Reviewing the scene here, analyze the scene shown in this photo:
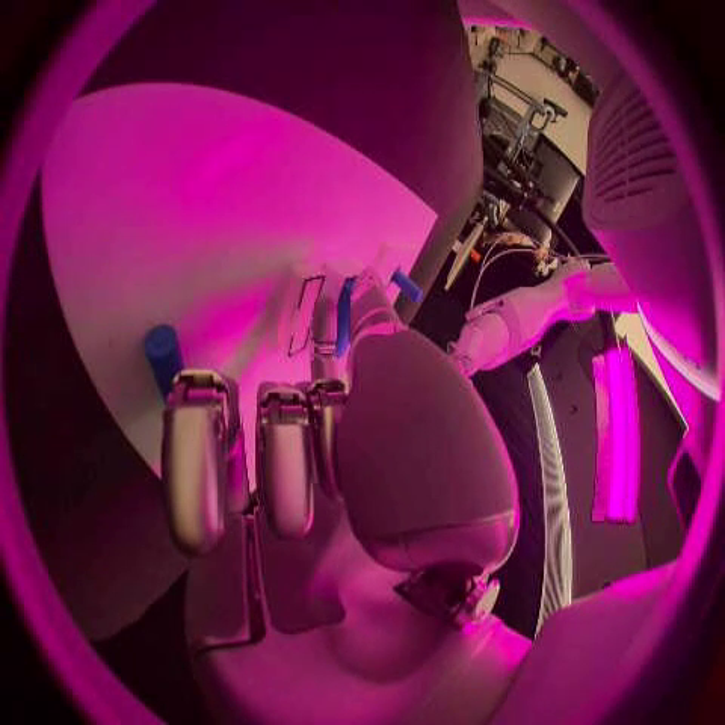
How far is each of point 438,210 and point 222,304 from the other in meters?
0.319

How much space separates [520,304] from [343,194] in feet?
1.480

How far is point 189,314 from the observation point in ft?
0.236

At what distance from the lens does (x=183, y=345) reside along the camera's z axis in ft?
0.249

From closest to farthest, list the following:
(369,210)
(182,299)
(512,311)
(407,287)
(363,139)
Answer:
(182,299) < (363,139) < (369,210) < (407,287) < (512,311)

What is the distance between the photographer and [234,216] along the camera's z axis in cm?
6.6

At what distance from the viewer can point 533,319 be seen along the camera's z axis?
1.154 ft

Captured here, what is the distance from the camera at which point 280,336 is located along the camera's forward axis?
141 mm

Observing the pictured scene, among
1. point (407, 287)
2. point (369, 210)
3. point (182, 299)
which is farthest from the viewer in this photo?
point (407, 287)

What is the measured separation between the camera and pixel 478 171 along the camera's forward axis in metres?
0.330

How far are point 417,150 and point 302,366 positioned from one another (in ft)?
0.633

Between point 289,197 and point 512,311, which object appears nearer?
point 289,197

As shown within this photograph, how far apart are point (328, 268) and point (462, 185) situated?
348 millimetres

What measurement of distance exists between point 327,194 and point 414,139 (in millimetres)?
96

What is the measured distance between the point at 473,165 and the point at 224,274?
44.0cm

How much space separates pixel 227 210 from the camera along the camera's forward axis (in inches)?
2.45

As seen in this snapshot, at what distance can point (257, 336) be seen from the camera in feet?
0.395

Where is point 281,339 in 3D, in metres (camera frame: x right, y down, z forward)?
(-0.056, -0.013, 0.145)

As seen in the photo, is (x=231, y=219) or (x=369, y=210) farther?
(x=369, y=210)

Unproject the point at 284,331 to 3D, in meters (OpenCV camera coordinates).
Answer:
(-0.053, -0.018, 0.143)

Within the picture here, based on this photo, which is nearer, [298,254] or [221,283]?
[221,283]

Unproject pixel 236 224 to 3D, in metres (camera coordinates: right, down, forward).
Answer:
(-0.050, -0.046, 0.069)

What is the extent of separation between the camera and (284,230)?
92 mm
